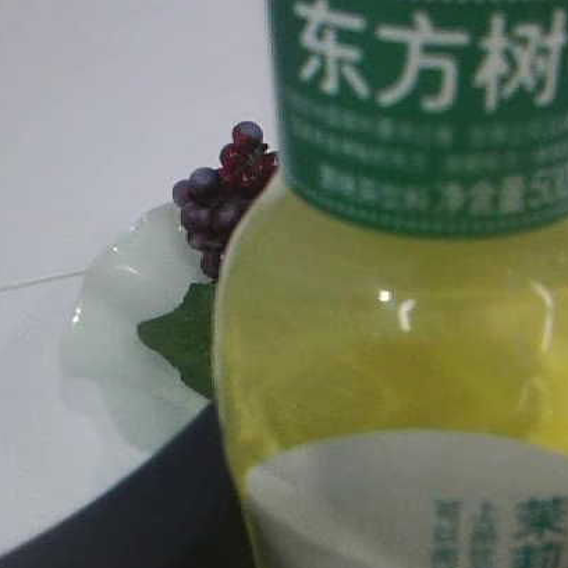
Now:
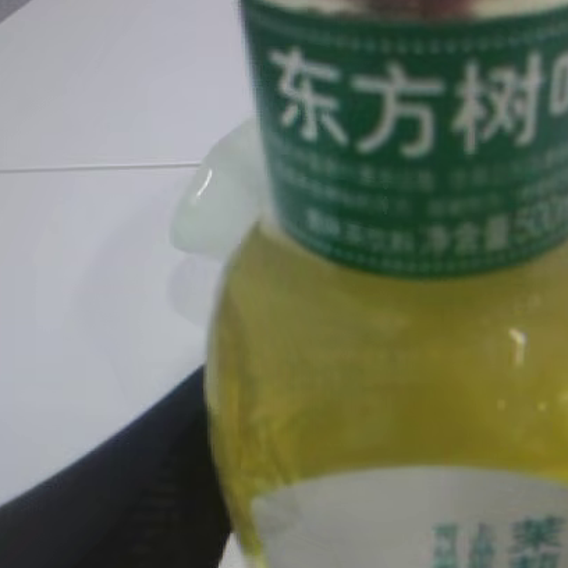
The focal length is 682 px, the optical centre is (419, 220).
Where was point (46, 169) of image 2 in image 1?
out of view
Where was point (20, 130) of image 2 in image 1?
out of view
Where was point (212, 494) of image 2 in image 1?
on the gripper
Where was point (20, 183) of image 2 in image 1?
out of view
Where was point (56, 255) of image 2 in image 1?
out of view
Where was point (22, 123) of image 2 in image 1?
out of view
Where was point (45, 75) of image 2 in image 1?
out of view
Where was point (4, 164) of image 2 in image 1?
out of view
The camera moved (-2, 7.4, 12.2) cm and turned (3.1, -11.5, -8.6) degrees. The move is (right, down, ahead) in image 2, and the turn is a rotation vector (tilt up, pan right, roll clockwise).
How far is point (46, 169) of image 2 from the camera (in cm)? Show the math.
Match in image 1: out of view, so can't triangulate
Depth ≈ 37.8 cm
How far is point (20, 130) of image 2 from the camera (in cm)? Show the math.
Match in image 1: out of view, so can't triangulate
Depth ≈ 41.6 cm
